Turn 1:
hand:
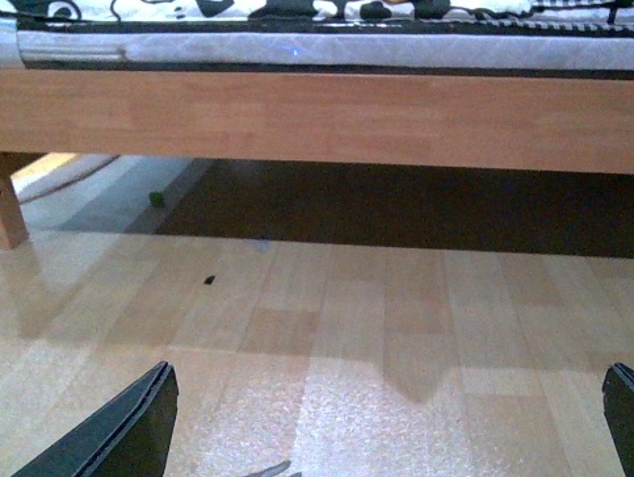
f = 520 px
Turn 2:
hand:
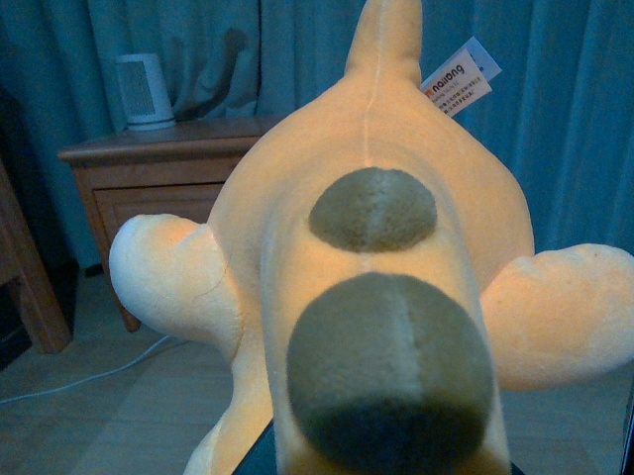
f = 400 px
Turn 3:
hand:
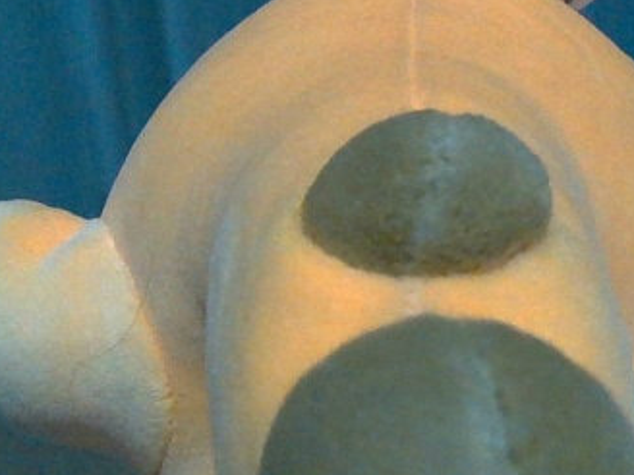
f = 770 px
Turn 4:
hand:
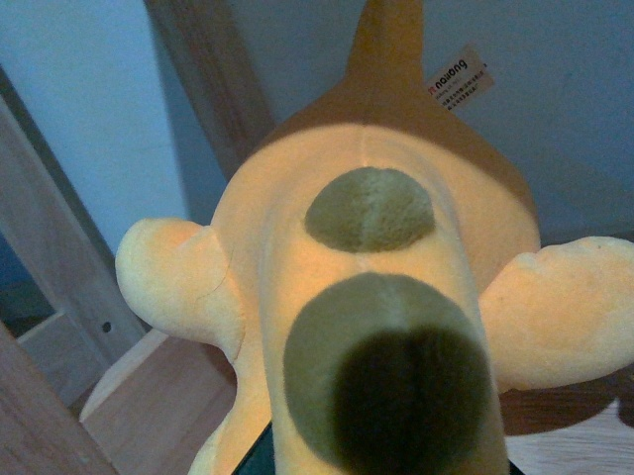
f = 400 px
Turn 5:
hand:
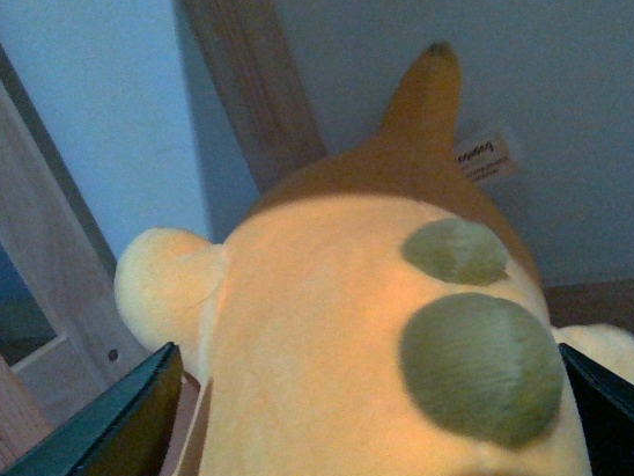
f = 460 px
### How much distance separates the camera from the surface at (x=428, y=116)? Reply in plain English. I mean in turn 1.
The estimated depth of the surface at (x=428, y=116) from the camera is 983 mm.

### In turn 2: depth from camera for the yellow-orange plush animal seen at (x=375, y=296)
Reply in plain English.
The depth of the yellow-orange plush animal seen at (x=375, y=296) is 61 mm.

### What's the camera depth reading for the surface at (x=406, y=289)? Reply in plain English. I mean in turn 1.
The distance from the camera to the surface at (x=406, y=289) is 1070 mm.

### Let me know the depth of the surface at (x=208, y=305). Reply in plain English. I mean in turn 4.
The z-distance from the camera to the surface at (x=208, y=305) is 125 mm.

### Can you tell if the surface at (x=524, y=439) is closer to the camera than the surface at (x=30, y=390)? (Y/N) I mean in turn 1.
Y

